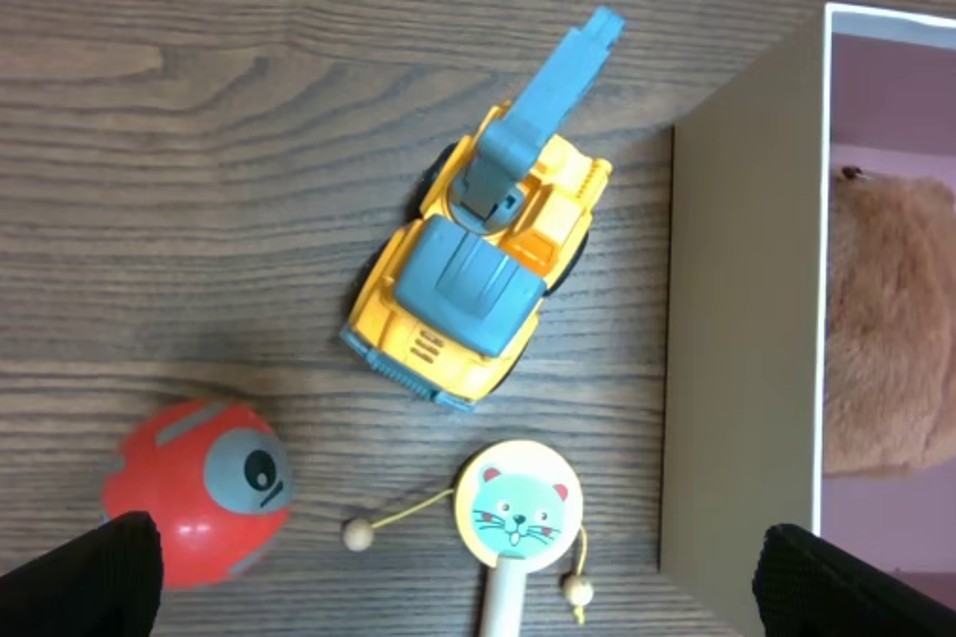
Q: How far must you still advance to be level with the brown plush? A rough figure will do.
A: About 96 mm
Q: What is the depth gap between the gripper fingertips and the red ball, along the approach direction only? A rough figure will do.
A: About 70 mm
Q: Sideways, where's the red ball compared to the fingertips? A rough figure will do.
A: Left 75 mm
